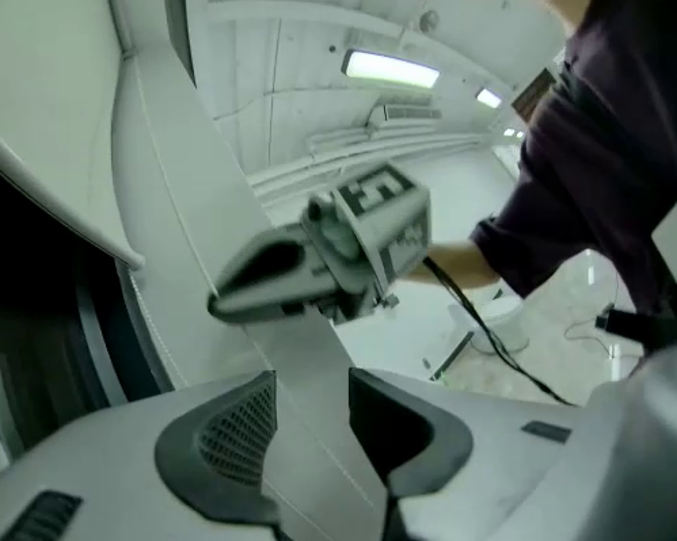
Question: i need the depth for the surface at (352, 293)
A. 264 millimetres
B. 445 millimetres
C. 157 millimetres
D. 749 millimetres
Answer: C.

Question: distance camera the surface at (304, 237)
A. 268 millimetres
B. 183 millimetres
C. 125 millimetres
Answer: B.

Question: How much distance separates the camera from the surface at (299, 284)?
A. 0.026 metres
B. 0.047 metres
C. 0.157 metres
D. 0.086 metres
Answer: C.

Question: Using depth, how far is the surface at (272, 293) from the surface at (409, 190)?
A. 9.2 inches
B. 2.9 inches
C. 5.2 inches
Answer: C.

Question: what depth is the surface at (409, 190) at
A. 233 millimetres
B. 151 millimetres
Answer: B.

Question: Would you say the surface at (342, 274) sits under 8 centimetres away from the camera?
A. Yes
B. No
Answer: B.

